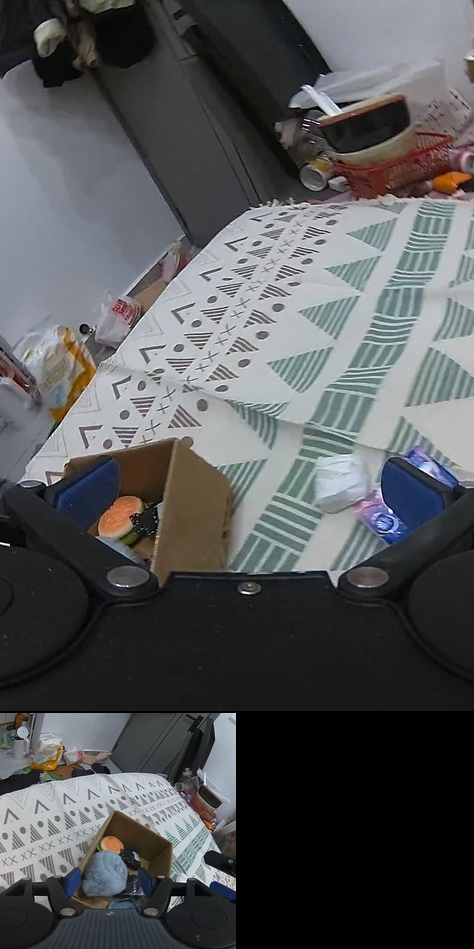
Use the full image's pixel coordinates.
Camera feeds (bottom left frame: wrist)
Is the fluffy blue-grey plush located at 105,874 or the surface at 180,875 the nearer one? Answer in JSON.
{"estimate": "fluffy blue-grey plush located at 105,874"}
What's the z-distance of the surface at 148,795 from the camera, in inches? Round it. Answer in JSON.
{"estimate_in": 22}
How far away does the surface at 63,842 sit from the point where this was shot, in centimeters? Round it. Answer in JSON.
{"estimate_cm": 30}
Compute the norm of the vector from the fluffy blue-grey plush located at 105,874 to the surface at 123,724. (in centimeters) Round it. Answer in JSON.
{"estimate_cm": 162}
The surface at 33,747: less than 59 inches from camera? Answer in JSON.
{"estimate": true}
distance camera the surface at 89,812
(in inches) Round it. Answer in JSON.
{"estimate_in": 15}
